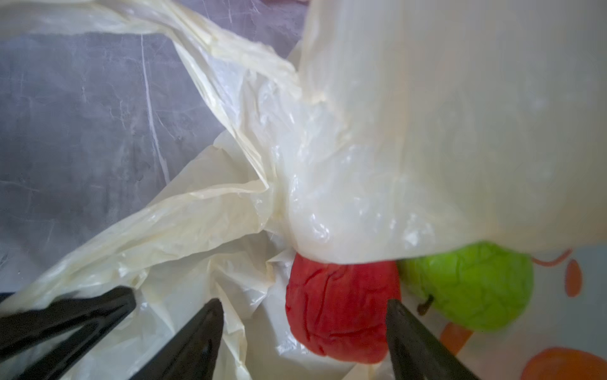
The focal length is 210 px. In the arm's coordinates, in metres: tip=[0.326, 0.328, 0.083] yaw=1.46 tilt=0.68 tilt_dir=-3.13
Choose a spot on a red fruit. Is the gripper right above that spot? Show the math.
Red fruit: at (338, 297)
Going straight down, the gripper lands at: (305, 302)
Offset right in the picture ≈ 0.017 m
Offset up in the picture ≈ 0.003 m
Picture right, in the arm's axes = (cos(yaw), sin(yaw)) = (cos(1.46), sin(1.46)) = (0.111, 0.994)
Picture up, in the arm's axes = (-sin(yaw), cos(yaw)) = (-0.994, 0.111)
Move = offset right × picture right + offset up × picture up = 0.017 × (0.111, 0.994) + 0.003 × (-0.994, 0.111) = (-0.001, 0.017) m
Target = tip + move = (0.326, 0.328) + (-0.001, 0.017) = (0.325, 0.345) m
Distance to move = √((-0.001)² + 0.017²) = 0.017 m
Lined up (within 0.02 m)? 0.017 < 0.02, so yes
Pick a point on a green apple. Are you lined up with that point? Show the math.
Green apple: at (475, 281)
Going straight down, the gripper lands at: (305, 302)
Offset right in the picture ≈ 0.087 m
Offset up in the picture ≈ 0.010 m
Picture right, in the arm's axes = (cos(yaw), sin(yaw)) = (cos(1.46), sin(1.46)) = (0.111, 0.994)
Picture up, in the arm's axes = (-sin(yaw), cos(yaw)) = (-0.994, 0.111)
Move = offset right × picture right + offset up × picture up = 0.087 × (0.111, 0.994) + 0.010 × (-0.994, 0.111) = (0.000, 0.088) m
Target = tip + move = (0.326, 0.328) + (0.000, 0.088) = (0.326, 0.416) m
Distance to move = √(0.000² + 0.088²) = 0.088 m
Lined up (within 0.02 m)? 0.088 ≥ 0.02, so no
